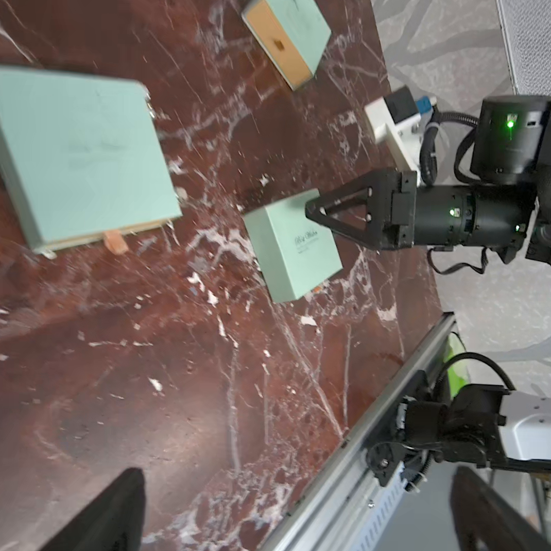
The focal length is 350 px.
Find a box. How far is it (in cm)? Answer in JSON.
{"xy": [294, 245], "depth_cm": 35.6}
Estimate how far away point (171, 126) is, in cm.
30.6
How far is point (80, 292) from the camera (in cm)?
24.0
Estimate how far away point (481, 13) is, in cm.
59.0
